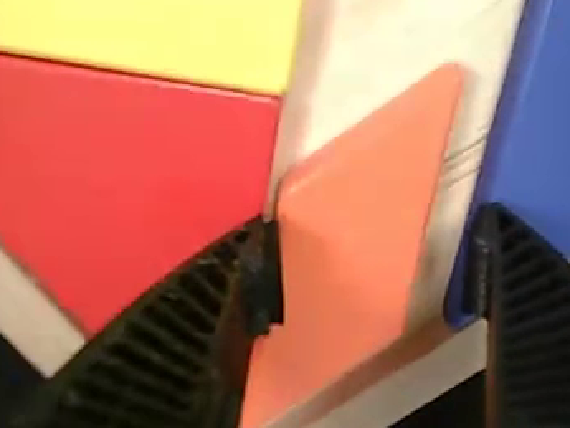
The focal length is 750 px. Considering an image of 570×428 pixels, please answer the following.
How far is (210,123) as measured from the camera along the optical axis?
12.1cm

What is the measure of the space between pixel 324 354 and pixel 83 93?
6.5 cm

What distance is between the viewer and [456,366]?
0.145 m

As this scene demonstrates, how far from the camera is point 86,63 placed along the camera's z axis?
0.117 meters

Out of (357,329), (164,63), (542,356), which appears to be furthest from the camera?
(357,329)

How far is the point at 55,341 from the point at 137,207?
0.095ft

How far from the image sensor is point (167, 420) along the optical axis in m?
0.093

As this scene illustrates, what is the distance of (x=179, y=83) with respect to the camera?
4.66 inches

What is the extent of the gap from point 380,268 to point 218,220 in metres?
0.030

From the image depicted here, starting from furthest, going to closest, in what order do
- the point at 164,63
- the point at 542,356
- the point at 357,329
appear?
the point at 357,329 > the point at 164,63 > the point at 542,356

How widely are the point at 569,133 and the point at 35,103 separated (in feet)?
0.285

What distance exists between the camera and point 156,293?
0.110 m

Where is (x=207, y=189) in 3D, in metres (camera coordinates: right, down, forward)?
(-0.013, -0.004, 0.126)

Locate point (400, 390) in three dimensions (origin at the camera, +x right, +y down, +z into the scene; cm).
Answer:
(2.2, 3.4, 14.7)

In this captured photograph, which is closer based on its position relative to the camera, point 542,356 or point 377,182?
point 542,356

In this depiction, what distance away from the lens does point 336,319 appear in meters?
0.140

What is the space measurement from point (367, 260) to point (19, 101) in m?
0.063

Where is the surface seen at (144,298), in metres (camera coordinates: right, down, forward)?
(-0.020, 0.012, 0.109)

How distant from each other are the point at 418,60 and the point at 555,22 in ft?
0.074

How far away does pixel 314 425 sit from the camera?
5.90 inches

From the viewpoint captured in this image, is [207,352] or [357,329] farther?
[357,329]

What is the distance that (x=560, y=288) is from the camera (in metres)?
0.106

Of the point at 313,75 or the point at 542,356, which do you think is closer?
the point at 542,356
